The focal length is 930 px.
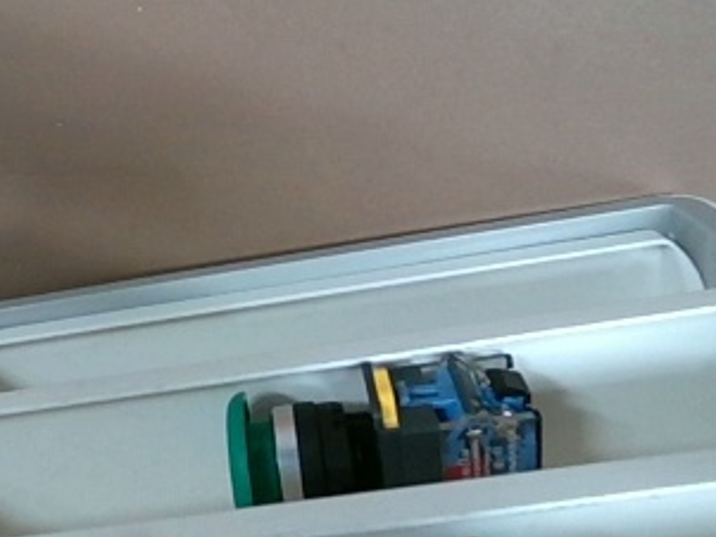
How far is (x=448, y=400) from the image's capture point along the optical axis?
0.23m

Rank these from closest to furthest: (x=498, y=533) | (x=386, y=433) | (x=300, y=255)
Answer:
(x=498, y=533) < (x=386, y=433) < (x=300, y=255)

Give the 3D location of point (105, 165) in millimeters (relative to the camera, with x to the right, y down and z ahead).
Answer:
(-89, -36, 315)

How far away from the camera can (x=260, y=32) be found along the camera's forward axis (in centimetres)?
30.2

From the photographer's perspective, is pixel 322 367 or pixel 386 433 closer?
pixel 386 433

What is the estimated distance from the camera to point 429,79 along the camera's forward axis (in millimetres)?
312

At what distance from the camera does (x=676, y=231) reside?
31.6 centimetres

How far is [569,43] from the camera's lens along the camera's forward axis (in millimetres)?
310

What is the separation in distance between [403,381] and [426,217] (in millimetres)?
105

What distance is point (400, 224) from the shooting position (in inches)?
12.97

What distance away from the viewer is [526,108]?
31.7cm

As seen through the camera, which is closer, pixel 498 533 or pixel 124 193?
pixel 498 533

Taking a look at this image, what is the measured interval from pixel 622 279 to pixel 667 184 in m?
0.04

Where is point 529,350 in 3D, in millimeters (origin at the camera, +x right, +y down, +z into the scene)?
(43, 21, 249)

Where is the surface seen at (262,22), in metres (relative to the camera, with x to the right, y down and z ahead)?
(-0.032, -0.081, 0.301)

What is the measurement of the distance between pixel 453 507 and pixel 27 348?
0.600 ft

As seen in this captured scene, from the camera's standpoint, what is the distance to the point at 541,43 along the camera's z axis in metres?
0.31

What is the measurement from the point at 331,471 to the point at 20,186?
16.5cm

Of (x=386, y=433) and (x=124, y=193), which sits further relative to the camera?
(x=124, y=193)

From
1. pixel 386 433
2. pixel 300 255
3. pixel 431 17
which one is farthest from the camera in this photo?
pixel 300 255

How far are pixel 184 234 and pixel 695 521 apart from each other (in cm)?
19.6

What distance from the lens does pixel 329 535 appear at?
18.6cm

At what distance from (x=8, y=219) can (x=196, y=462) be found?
0.423ft
